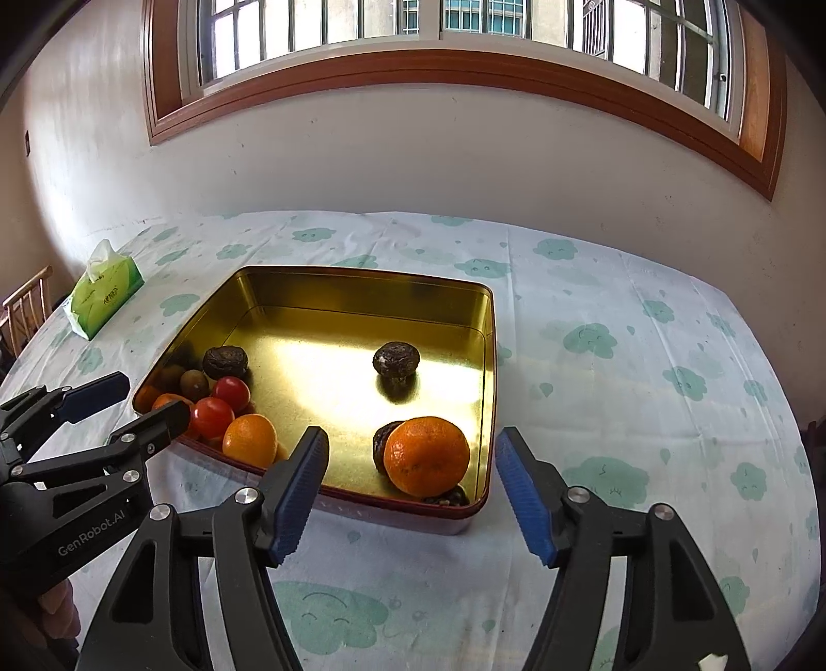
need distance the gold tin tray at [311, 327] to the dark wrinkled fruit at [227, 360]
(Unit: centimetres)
8.6
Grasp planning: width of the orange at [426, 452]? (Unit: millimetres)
41
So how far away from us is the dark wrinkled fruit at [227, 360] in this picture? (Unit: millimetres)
218
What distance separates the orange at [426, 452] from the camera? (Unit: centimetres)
14.1
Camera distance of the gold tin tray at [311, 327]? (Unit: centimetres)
28.1
